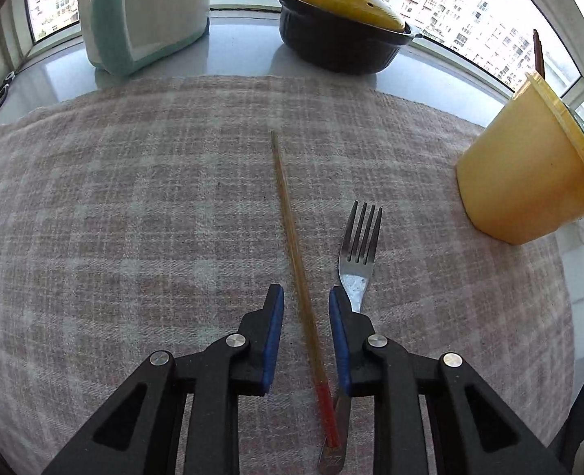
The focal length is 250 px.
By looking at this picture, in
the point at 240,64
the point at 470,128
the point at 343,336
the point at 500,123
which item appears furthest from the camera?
the point at 470,128

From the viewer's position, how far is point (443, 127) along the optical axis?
0.244 metres

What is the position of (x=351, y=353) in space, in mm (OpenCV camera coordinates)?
(19, 38, 74)

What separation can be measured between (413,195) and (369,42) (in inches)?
6.41

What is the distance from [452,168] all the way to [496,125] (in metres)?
0.073

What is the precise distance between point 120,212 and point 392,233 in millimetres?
189

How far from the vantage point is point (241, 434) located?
0.106 metres

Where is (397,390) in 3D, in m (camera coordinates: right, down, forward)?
(0.028, 0.042, 0.054)

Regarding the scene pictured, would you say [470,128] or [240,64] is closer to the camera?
[240,64]

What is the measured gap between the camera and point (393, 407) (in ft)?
0.160

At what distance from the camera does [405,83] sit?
10.60 inches

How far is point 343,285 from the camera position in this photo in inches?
5.82

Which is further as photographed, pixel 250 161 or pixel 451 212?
pixel 451 212

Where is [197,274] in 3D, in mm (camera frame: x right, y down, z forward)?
(-54, 21, 135)

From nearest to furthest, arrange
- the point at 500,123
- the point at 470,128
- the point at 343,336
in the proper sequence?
the point at 343,336, the point at 500,123, the point at 470,128

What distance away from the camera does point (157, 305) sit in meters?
0.123

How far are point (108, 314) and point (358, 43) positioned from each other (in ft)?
1.005

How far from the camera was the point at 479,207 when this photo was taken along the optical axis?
0.179 metres

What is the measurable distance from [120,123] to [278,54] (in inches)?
7.50

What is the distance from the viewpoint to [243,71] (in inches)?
8.27

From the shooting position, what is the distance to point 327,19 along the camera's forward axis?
168 mm

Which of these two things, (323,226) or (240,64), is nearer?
(323,226)

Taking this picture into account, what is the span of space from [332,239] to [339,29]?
20.2 centimetres
